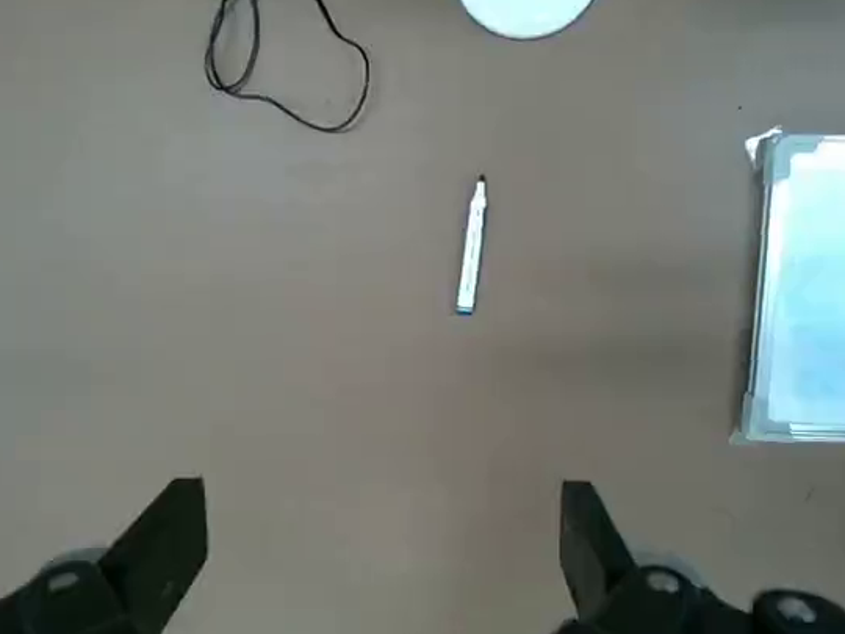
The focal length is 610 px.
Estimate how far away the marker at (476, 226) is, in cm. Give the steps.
Actual size ≈ 13.6 cm
Edges: (464, 314), (483, 176)
Apparent size = √((483 − 464)² + (314 − 176)²) = 139 px
Distance = focal length × actual size ÷ apparent size = 610 × 13.6 ÷ 139 = 59.7 cm
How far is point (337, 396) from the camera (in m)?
0.635
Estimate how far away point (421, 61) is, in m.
0.583
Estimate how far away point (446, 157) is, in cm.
59.3
